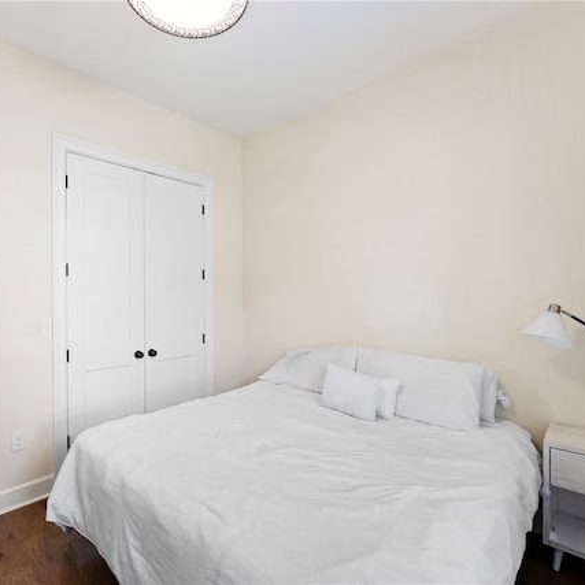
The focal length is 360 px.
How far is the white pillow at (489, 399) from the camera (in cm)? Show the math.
Opposite edges: (490, 370), (485, 423)
True span ≈ 28.7 cm
Span in the image = sqrt((490 - 485)^2 + (423 - 370)^2) = 53 px
Depth = focal length * true span / span in the image = 360 * 28.7 / 53 = 194.9 cm
